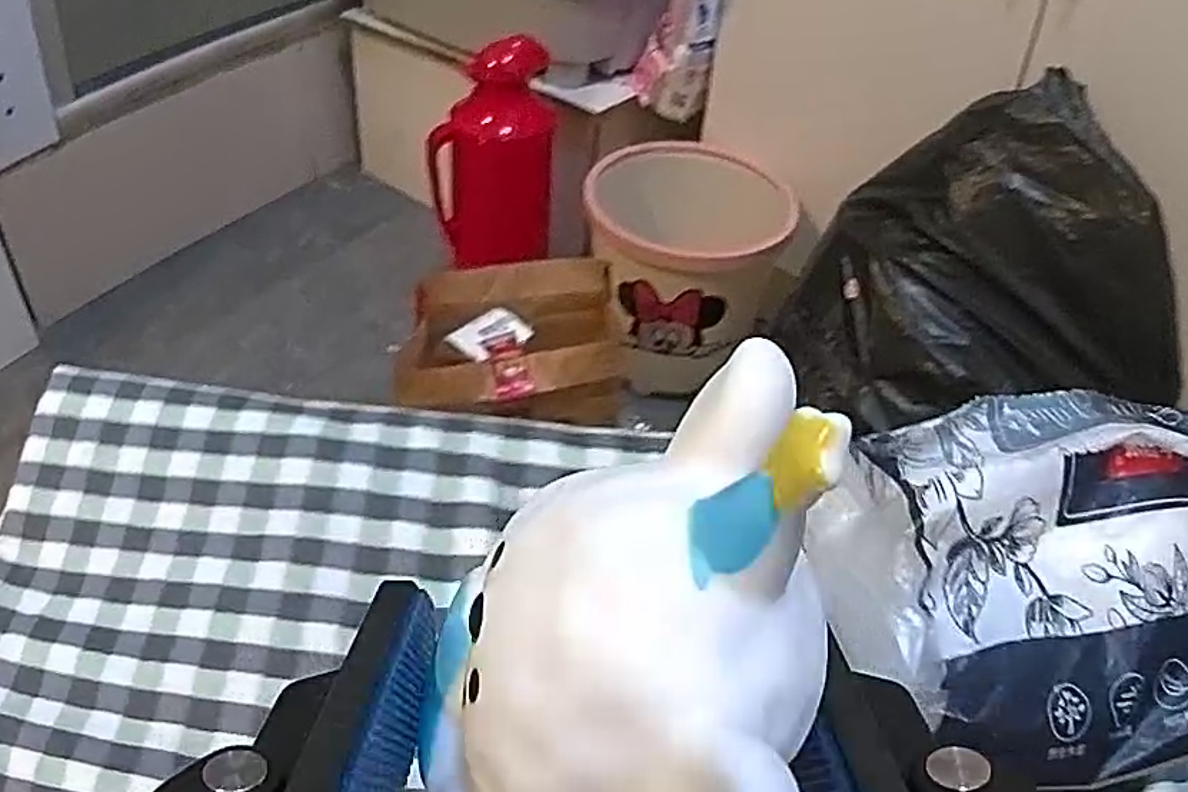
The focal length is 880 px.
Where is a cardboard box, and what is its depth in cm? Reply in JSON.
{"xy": [572, 365], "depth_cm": 73.5}
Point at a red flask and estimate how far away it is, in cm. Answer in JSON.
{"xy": [493, 210], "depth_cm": 98.5}
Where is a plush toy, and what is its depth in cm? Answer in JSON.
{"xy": [628, 668], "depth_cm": 7.3}
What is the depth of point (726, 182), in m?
1.018
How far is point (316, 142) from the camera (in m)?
1.309
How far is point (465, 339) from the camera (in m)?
0.747
